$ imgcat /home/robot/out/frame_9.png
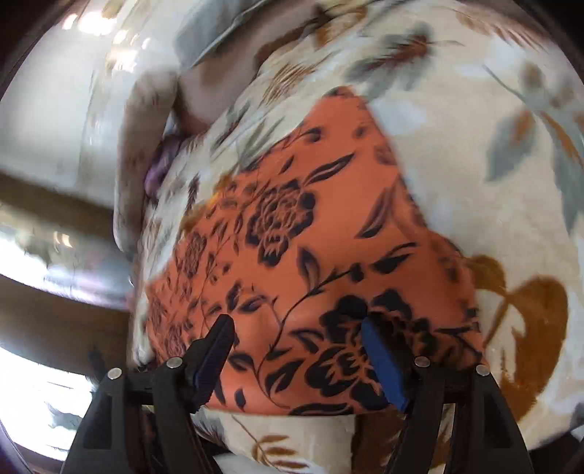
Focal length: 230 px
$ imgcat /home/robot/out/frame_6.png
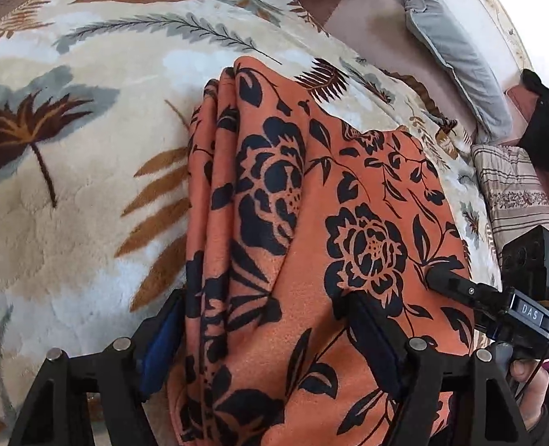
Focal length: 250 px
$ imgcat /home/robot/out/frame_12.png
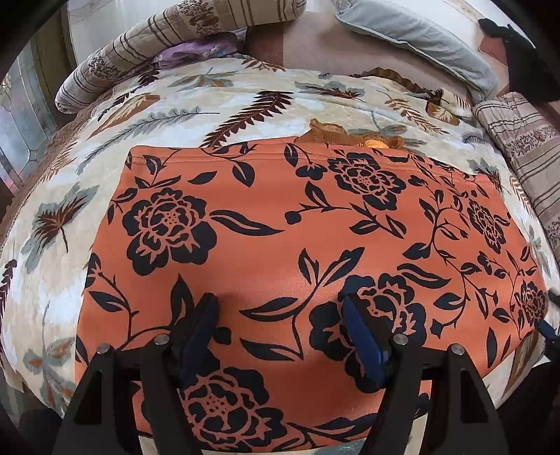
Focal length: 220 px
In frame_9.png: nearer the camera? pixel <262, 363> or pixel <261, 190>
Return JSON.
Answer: {"answer": "pixel <262, 363>"}
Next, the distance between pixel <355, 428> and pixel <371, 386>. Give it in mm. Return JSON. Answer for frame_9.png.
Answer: {"answer_mm": 48}
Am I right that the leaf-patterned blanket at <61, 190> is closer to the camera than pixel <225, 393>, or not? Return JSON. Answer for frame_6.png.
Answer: {"answer": false}
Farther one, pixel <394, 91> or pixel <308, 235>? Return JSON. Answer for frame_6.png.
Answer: {"answer": "pixel <394, 91>"}
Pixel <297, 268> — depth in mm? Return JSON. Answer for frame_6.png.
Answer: {"answer_mm": 94}
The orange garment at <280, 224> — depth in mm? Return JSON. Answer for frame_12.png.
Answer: {"answer_mm": 144}
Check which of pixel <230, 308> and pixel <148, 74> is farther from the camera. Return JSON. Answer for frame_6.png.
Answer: {"answer": "pixel <148, 74>"}
